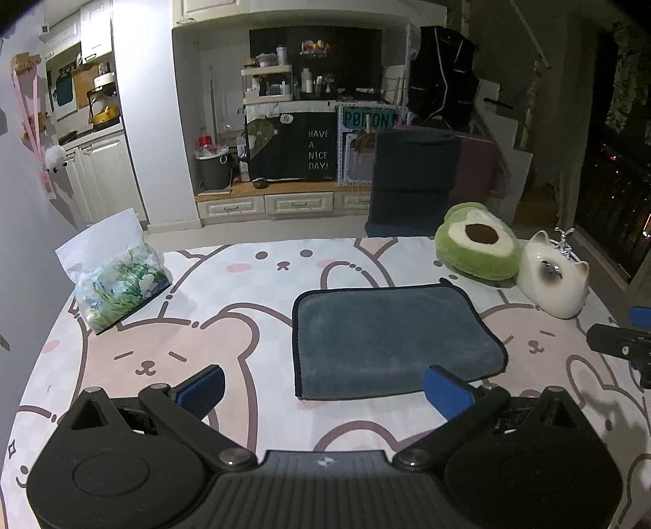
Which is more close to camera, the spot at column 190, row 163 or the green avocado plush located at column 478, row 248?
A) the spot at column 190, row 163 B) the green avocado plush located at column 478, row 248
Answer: B
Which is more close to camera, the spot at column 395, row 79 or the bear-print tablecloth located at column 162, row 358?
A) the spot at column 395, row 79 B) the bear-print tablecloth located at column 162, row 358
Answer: B
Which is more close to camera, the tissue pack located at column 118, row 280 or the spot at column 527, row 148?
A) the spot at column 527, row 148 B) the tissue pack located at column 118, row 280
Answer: B
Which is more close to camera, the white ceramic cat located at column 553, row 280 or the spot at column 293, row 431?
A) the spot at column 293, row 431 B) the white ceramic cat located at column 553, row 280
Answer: A
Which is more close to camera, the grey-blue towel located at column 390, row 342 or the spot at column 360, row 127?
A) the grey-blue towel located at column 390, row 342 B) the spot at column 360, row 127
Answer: A
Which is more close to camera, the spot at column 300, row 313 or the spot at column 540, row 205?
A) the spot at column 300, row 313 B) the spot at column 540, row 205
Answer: A
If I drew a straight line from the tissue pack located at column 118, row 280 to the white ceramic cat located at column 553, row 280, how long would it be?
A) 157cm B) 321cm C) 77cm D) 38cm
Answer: C
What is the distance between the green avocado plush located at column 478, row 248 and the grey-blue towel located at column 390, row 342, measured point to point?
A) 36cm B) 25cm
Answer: B
